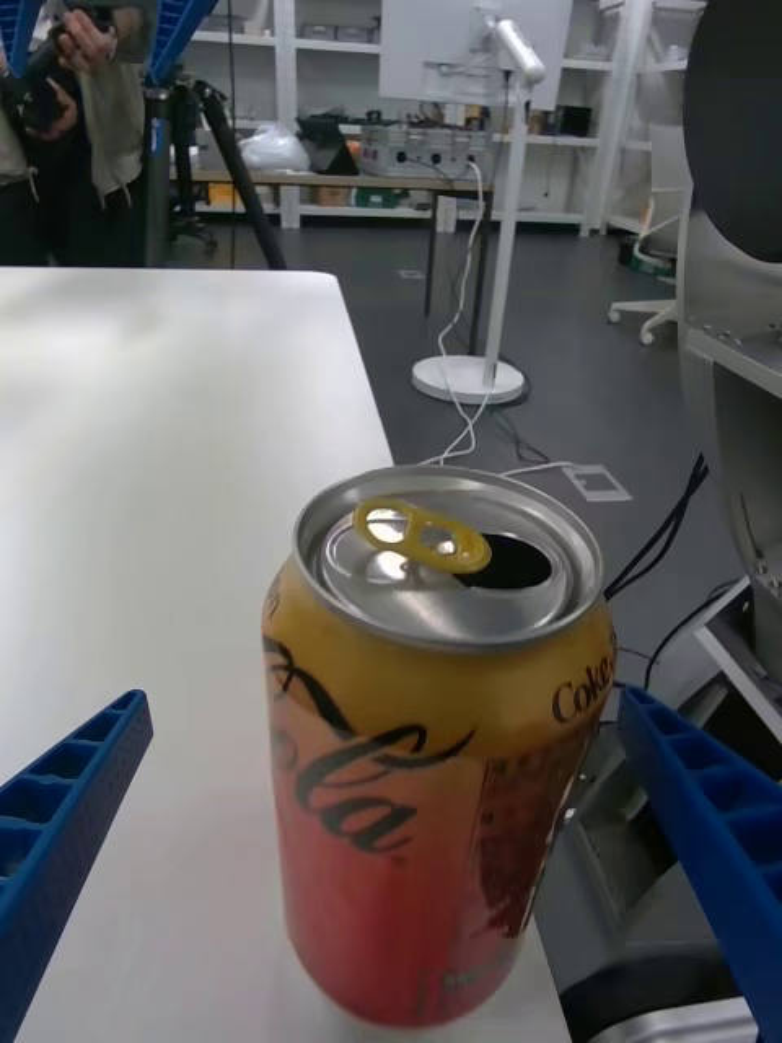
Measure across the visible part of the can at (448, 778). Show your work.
True size ≈ 12.8 cm
Opposite edges: (426, 466), (466, 1012)
Apparent size = √((466 − 426)² + (1012 − 466)²) = 547 px
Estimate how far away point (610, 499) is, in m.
1.873
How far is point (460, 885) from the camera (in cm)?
11.8
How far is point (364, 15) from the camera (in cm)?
415.5
